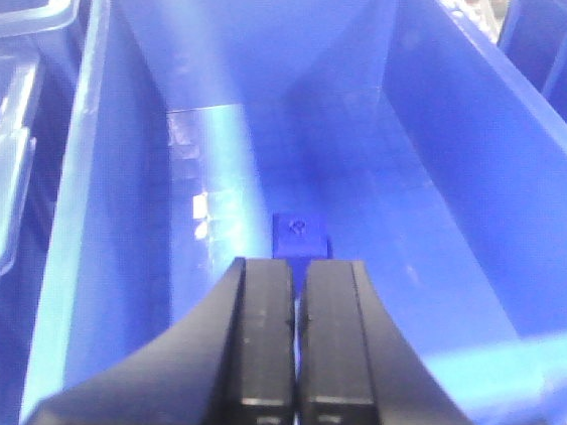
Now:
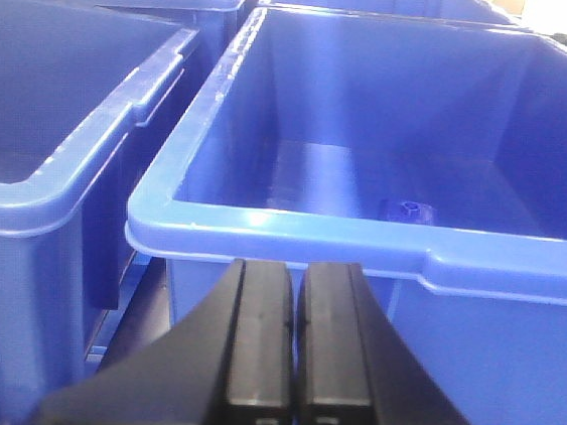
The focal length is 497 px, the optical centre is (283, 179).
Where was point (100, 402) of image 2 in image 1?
on the gripper
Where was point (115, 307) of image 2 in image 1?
hidden
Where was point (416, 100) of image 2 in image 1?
[297, 46]
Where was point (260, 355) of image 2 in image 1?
moved
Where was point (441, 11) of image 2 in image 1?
out of view
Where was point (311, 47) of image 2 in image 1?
[174, 16]
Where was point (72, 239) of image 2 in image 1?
out of view
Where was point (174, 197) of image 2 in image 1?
out of view
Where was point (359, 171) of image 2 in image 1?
[254, 135]
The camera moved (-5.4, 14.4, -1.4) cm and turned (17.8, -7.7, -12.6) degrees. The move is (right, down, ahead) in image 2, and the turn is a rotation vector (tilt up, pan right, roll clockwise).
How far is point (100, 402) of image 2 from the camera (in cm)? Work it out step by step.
In image 1: it moves with the camera, so can't triangulate
Depth by eye ≈ 6.1 cm
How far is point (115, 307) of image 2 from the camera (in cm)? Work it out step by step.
In image 1: hidden, so can't triangulate
Depth by eye ≈ 33.5 cm
